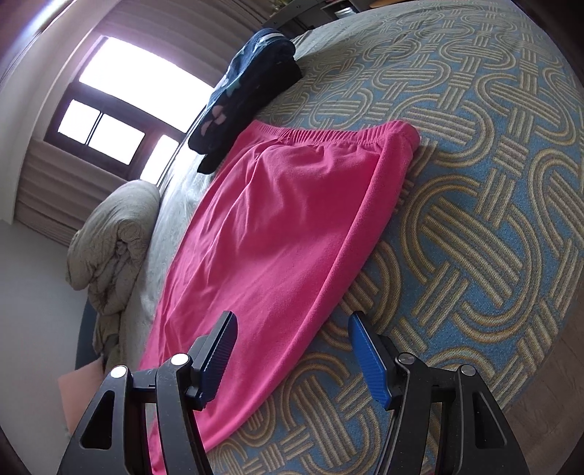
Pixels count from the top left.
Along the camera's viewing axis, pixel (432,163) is 0.113 m out.
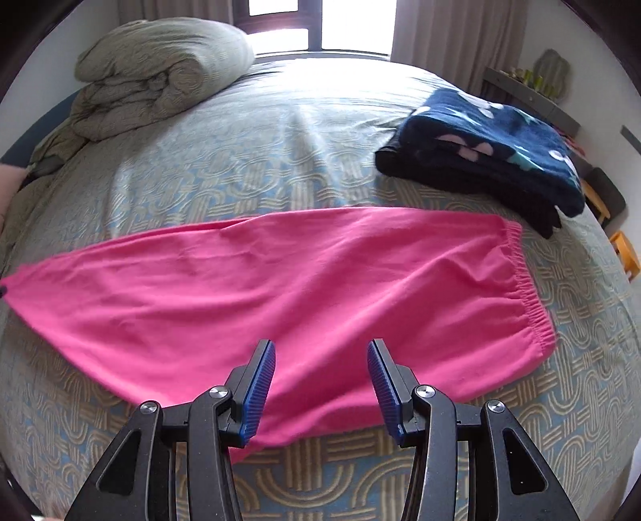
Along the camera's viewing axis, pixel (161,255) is 0.220 m out.
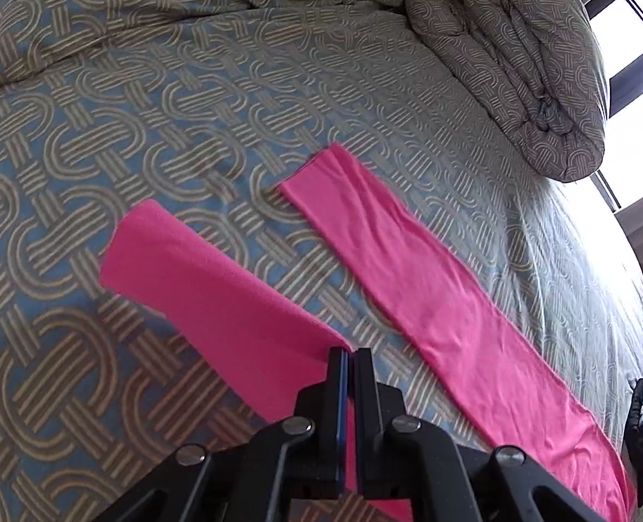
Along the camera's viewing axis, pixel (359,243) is 0.288 m out.
